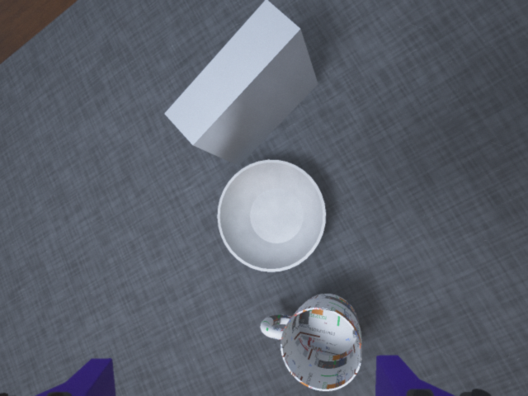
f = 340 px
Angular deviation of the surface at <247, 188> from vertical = 44 degrees
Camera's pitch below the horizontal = 74 degrees
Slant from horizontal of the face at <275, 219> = 0 degrees
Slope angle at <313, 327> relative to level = 0 degrees
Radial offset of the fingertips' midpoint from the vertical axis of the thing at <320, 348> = 6.0 cm
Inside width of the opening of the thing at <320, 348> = 7.0 cm
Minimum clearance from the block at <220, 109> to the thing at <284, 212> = 1.8 cm
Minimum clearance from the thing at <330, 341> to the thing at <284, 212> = 3.8 cm
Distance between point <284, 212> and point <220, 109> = 15.0 cm
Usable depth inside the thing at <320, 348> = 7.2 cm
